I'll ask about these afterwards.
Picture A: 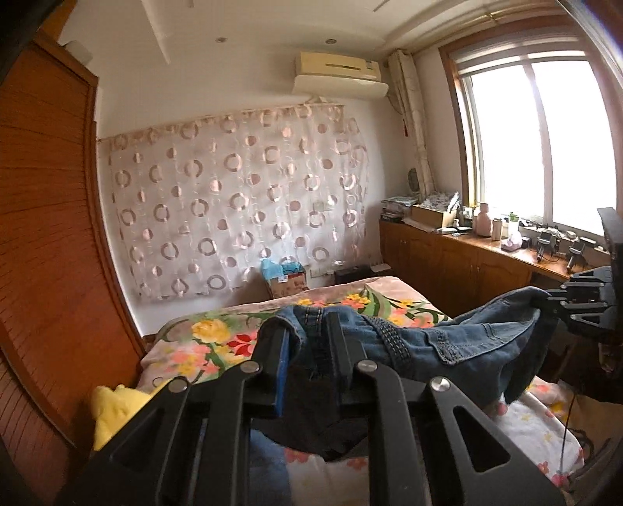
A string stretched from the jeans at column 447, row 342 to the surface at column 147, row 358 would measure 120.2 centimeters.
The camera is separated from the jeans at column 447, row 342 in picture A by 11.7 centimeters.
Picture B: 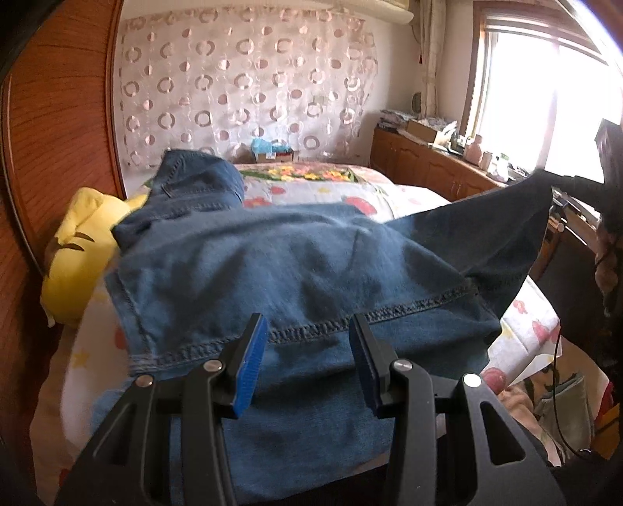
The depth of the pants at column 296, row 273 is 18.8 centimeters.
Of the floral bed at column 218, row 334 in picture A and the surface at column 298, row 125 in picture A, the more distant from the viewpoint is the surface at column 298, row 125 in picture A.
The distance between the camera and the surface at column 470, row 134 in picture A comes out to 143.5 centimeters.
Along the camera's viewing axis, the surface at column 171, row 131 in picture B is 151.8 centimeters out.
